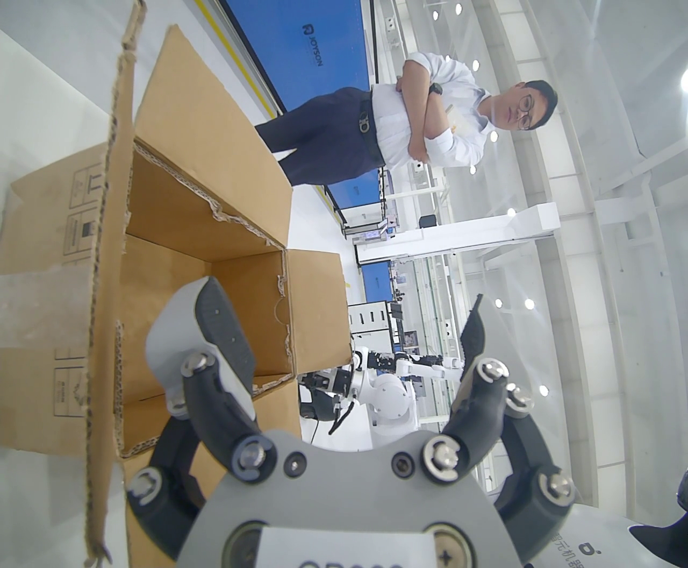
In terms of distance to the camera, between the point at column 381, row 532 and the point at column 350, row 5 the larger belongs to the point at column 350, row 5.
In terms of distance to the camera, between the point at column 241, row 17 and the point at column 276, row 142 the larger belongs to the point at column 241, row 17.
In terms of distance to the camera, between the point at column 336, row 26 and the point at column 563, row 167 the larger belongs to the point at column 563, row 167.
